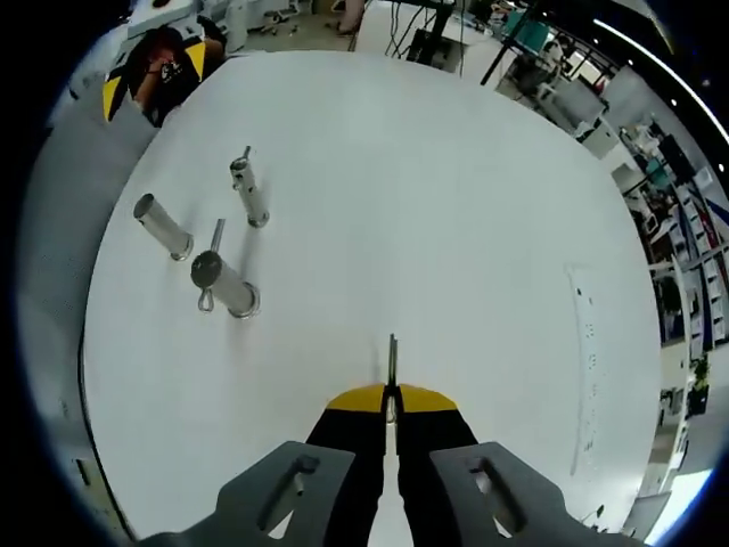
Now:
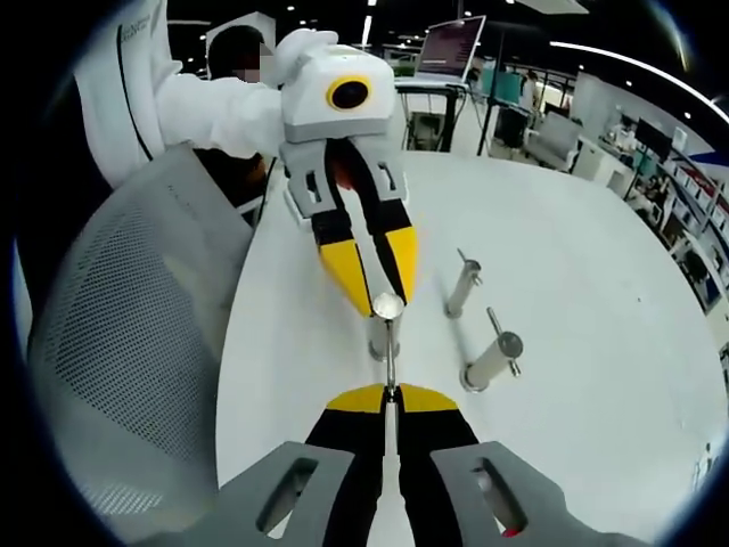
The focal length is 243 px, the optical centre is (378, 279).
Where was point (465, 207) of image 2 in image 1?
[373, 110]
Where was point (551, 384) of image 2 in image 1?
[360, 343]
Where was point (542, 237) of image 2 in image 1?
[465, 162]
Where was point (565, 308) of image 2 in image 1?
[443, 252]
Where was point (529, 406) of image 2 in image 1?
[312, 356]
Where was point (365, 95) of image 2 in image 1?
out of view
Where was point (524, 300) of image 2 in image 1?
[377, 223]
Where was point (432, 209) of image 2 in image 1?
[328, 107]
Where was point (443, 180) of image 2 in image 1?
[371, 82]
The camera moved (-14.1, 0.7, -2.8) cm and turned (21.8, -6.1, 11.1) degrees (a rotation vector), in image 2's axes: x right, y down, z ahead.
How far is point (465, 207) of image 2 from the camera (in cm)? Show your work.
In image 1: (373, 110)
Lens distortion: too large to triangulate
Estimated depth ≈ 34.6 cm
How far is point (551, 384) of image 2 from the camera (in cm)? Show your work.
In image 1: (360, 343)
Lens distortion: too large to triangulate
Estimated depth ≈ 16.6 cm
